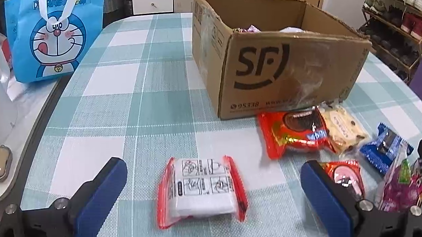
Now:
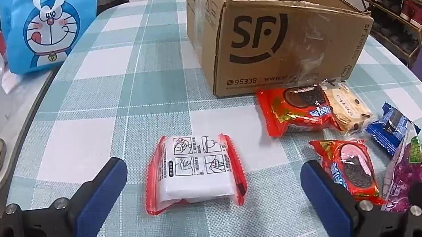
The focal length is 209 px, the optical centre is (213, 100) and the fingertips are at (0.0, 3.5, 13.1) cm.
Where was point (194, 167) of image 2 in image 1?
[201, 187]
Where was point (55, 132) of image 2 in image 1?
[66, 147]
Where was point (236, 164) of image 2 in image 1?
[238, 185]
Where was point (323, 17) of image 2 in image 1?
[323, 45]
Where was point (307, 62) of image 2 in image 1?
[307, 86]
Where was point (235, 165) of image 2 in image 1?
[237, 185]
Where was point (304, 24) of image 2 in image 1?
[304, 52]
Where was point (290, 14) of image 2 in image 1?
[292, 44]
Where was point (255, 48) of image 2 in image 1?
[258, 76]
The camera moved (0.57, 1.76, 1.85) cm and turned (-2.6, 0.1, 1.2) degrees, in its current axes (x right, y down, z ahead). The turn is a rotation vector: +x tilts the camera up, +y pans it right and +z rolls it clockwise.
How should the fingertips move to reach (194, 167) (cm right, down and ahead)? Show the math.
Same point in image 1: (201, 187)
Lens distortion: small
Without the rotation = (201, 187) rotated by (2.6, -0.1, -1.2) degrees = (203, 176)
Parallax in x = 203 − 194 = 9 px, too small to triangulate
Depth ≈ 17.2 cm
Right of the camera ≈ -1.6 cm
Down from the camera ≈ 5.7 cm
From the fingertips = (right, down, depth) − fingertips = (-1.6, 5.7, 17.2) − (0.0, 3.5, 13.1) = (-1.6, 2.2, 4.1) cm
Between the fingers? no
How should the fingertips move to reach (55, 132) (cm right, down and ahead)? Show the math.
Same point in image 1: (66, 147)
Lens distortion: too large to triangulate
Depth ≈ 21.8 cm
Right of the camera ≈ -21.0 cm
Down from the camera ≈ 4.3 cm
From the fingertips = (right, down, depth) − fingertips = (-21.0, 4.3, 21.8) − (0.0, 3.5, 13.1) = (-21.0, 0.8, 8.7) cm
Between the fingers? no
